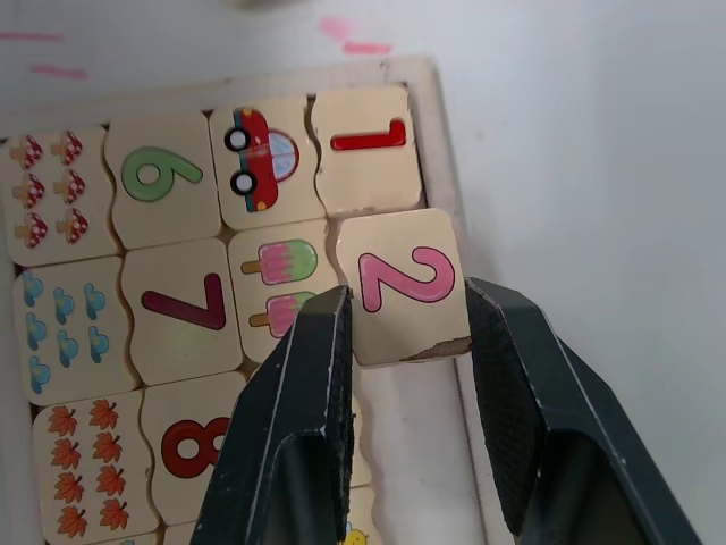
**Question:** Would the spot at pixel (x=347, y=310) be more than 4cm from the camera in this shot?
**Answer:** Yes

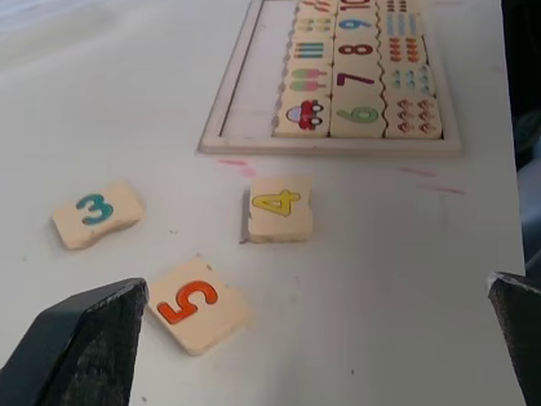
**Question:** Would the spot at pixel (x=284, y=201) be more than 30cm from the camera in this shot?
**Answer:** No

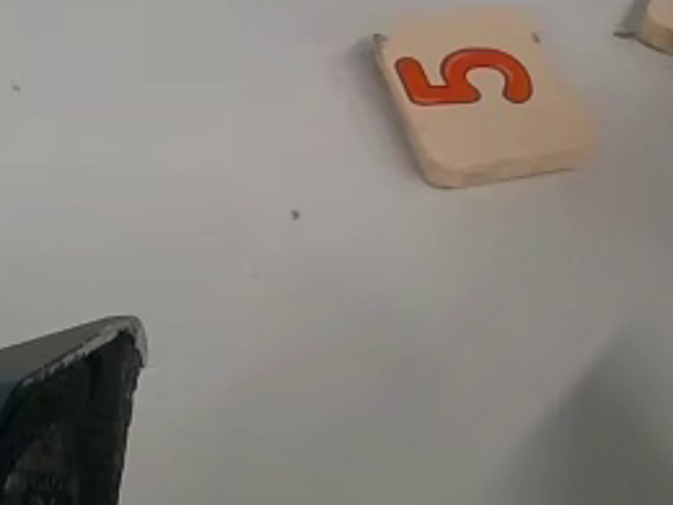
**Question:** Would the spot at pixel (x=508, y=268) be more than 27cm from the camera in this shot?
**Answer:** No

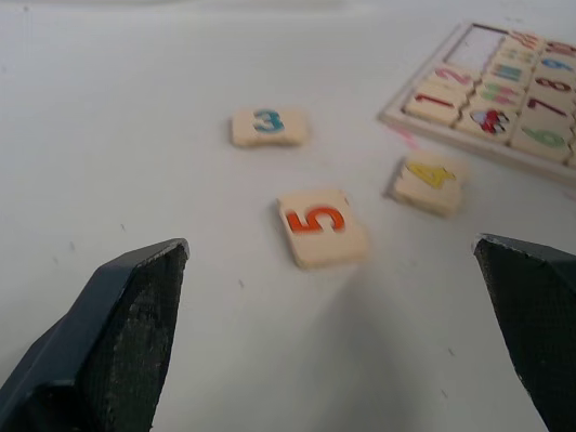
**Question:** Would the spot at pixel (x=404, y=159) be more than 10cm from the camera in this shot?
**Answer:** Yes

